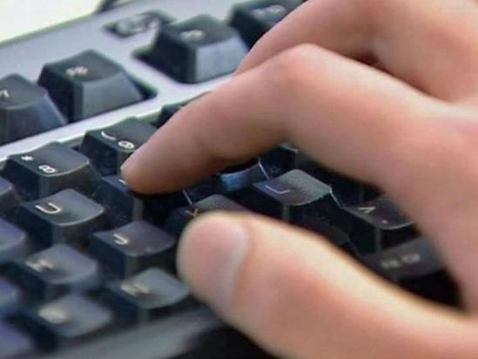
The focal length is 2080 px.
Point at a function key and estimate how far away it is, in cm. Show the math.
Position in the image: (89, 85)
Edge pixels: (38, 80), (142, 92)
Apparent size = sqrt((142 - 38)**2 + (92 - 80)**2) = 105 px
Actual size ~ 1.9 cm
Depth = focal length * actual size / apparent size = 2080 * 1.9 / 105 = 37.6 cm
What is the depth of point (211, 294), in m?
0.311
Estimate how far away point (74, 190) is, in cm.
34.9
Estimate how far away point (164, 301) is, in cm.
32.1
